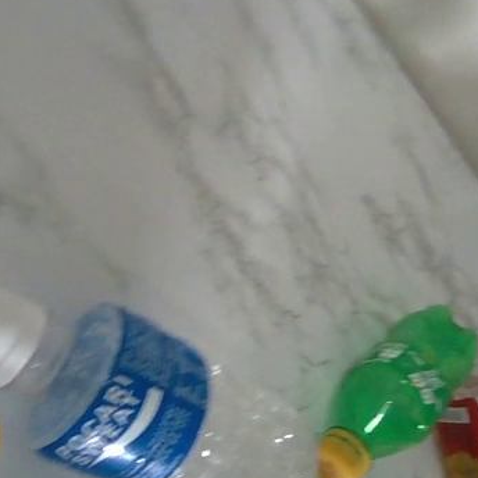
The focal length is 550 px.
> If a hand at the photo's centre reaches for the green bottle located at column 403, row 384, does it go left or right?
right
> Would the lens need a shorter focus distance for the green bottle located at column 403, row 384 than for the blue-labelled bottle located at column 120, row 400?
no
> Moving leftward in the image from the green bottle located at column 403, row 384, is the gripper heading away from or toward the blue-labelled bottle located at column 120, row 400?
toward
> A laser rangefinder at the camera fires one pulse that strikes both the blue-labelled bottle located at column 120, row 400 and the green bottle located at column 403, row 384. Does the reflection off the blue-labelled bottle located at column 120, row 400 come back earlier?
yes
